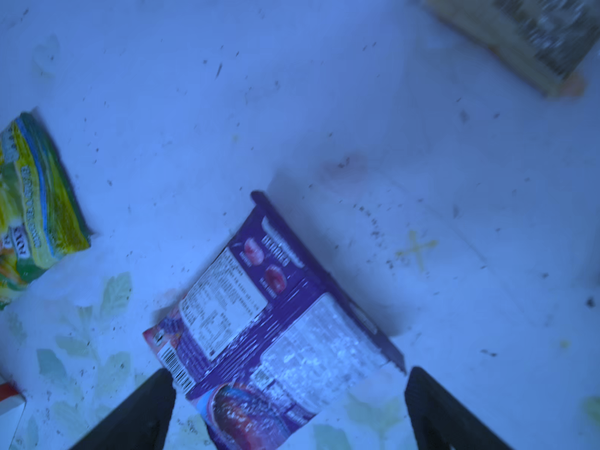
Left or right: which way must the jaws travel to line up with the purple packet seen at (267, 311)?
left
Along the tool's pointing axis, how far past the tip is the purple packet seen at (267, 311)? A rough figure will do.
about 7 cm
